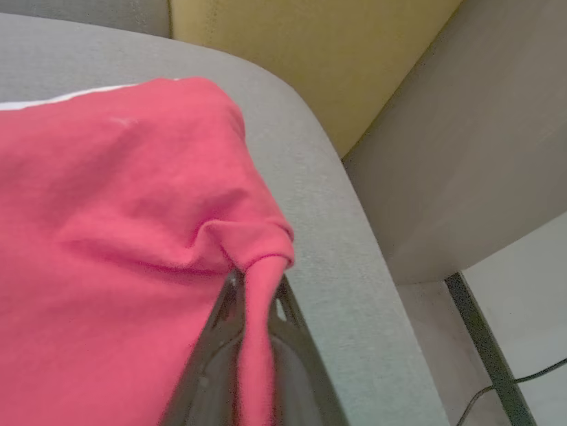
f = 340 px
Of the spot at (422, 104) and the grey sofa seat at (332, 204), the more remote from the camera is the spot at (422, 104).
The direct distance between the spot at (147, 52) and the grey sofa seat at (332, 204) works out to 8 inches.
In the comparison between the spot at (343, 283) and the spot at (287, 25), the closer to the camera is the spot at (343, 283).
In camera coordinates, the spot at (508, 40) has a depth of 15 inches.
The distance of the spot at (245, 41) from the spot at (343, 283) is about 12 inches.
